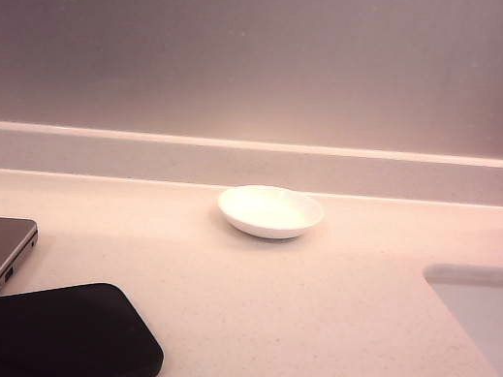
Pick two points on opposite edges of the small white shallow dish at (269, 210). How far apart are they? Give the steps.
True size ~ 9.7 cm
Opposite edges: (217, 204), (320, 221)
Size in the image = sqrt((320 - 217)**2 + (221 - 204)**2) = 104 px
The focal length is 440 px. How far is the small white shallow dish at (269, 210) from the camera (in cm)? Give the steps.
Distance = focal length * true size / size in the image = 440 * 9.7 / 104 = 41.0 cm
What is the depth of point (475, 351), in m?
0.287
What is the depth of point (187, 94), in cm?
48.8
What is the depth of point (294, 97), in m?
0.488
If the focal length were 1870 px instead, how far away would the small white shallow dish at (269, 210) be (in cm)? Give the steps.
Distance = focal length * true size / size in the image = 1870 * 9.7 / 104 = 174.4 cm
